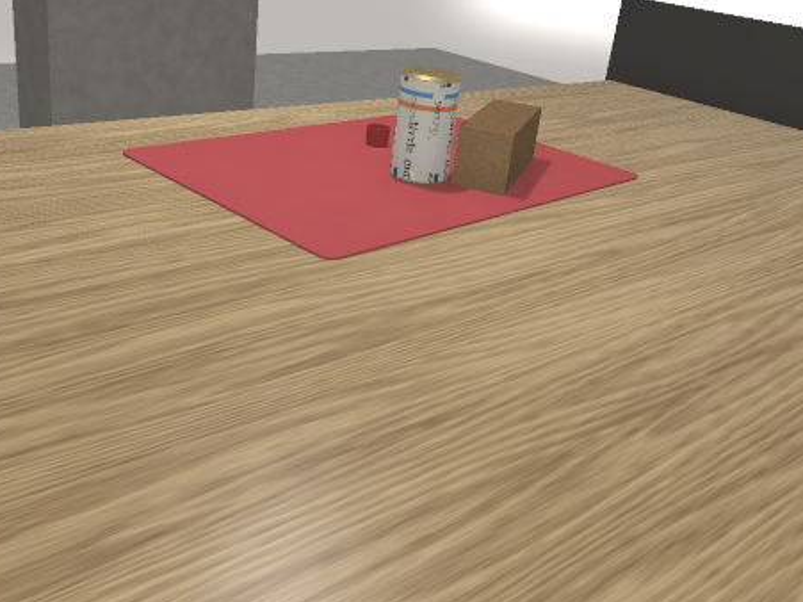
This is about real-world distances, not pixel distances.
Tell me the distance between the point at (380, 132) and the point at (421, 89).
17 centimeters.
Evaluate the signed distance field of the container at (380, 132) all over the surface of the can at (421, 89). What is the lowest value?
8 centimeters.
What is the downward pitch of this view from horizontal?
25°.
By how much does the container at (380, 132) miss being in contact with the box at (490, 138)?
11 centimeters.
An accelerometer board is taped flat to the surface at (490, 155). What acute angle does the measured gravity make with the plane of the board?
0°.
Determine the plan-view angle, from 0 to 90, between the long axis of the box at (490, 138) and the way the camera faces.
16°.
